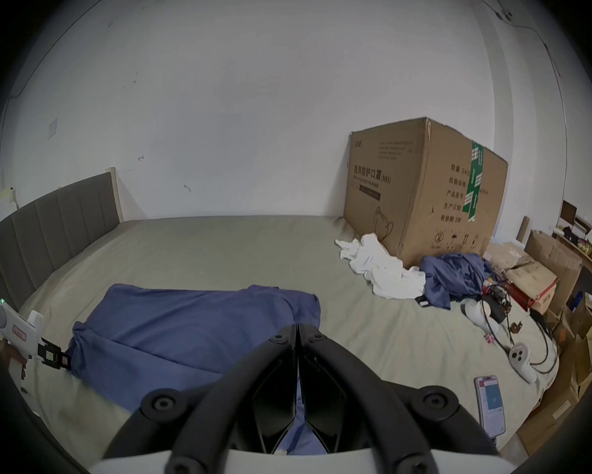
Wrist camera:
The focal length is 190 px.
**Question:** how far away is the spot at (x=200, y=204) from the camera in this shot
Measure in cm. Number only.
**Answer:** 102.9

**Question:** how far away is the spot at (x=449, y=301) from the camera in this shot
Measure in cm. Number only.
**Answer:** 41.1

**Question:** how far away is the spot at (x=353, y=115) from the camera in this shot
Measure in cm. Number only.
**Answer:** 88.4

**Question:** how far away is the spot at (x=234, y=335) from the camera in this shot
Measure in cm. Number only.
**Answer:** 33.2

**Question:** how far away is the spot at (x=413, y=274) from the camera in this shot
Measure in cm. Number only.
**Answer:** 47.7

